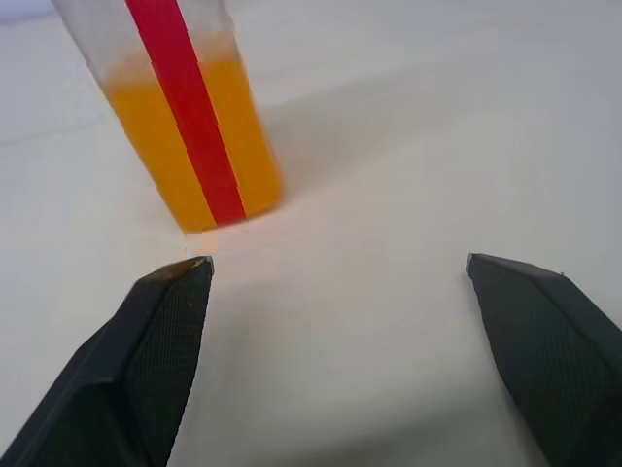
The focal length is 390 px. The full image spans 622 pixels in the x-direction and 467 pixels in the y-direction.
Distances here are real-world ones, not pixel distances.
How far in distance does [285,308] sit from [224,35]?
0.08 m

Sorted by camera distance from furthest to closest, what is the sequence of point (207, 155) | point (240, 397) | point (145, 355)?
point (207, 155) → point (240, 397) → point (145, 355)

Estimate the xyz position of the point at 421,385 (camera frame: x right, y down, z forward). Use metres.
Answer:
(0.026, 0.036, 0.091)

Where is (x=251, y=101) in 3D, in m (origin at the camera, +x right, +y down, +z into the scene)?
(-0.019, -0.043, 0.123)

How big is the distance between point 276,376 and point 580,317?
0.07 meters

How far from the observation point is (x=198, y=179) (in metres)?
0.13

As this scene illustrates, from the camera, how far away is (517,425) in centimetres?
8.1

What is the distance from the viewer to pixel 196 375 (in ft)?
0.31

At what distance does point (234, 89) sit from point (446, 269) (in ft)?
0.28

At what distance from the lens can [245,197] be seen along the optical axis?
0.461 ft

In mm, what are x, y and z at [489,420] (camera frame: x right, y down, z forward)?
(39, 41, 83)

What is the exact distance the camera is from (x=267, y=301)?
0.11 metres

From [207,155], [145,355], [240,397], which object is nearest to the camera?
[145,355]

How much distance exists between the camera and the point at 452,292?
0.353 feet

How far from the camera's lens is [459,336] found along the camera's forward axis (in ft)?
0.32

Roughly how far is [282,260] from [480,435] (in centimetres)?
7.3

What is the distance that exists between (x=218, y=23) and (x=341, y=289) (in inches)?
3.29

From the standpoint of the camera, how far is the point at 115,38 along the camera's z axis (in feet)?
0.34

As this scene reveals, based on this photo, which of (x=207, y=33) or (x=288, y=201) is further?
(x=288, y=201)

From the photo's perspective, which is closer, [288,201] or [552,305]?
[552,305]

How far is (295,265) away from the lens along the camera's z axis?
0.408 ft

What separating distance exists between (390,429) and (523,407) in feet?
0.09

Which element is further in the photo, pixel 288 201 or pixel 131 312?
pixel 288 201
